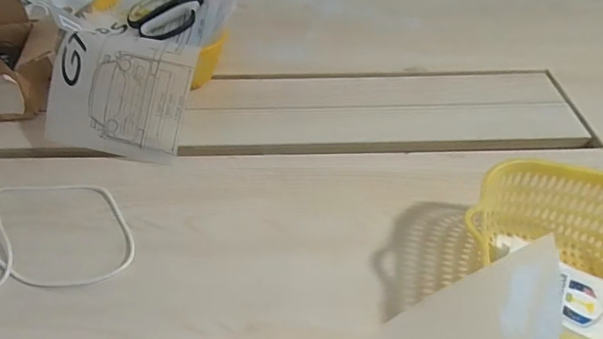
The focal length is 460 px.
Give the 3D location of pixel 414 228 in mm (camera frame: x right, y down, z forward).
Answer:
(107, 57, 445)

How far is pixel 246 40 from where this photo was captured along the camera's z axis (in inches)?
26.26

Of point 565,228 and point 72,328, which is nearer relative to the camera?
point 72,328

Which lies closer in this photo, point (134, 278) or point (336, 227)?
point (134, 278)

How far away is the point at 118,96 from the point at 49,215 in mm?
143

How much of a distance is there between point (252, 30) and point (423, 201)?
0.376 meters

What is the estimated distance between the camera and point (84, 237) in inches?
15.79

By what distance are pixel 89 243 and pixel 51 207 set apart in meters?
0.063

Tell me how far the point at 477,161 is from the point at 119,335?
396 millimetres

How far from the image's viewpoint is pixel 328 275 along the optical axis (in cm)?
39.9

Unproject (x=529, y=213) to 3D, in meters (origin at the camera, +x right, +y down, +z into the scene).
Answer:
(0.208, 0.042, 0.437)

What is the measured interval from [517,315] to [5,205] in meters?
0.435

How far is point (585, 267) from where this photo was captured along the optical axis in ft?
1.392

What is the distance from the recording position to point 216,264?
40.1 centimetres

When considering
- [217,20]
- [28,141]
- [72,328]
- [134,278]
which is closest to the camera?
[72,328]

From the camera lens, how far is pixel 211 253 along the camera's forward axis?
0.407 m

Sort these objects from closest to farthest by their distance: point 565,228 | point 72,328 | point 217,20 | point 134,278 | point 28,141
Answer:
1. point 72,328
2. point 134,278
3. point 565,228
4. point 28,141
5. point 217,20

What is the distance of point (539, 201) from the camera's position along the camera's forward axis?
43.2 cm

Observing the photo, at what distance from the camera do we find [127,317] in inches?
14.00

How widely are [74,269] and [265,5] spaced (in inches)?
20.23

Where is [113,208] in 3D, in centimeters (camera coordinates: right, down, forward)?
(-18.3, 3.8, 43.1)

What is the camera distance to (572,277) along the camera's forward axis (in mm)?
395

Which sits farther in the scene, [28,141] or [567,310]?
[28,141]
